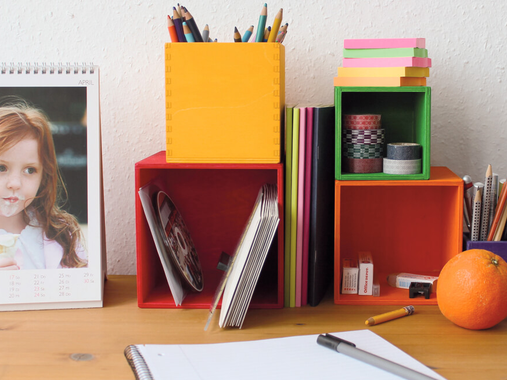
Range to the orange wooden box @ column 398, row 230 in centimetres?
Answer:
87.7
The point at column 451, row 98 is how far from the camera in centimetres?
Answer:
87.0
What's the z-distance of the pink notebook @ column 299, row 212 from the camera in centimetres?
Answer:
77.2
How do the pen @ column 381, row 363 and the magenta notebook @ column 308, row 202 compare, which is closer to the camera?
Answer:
pen
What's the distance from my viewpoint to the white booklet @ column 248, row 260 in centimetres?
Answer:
71.4
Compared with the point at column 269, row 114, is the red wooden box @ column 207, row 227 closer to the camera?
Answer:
Nope.
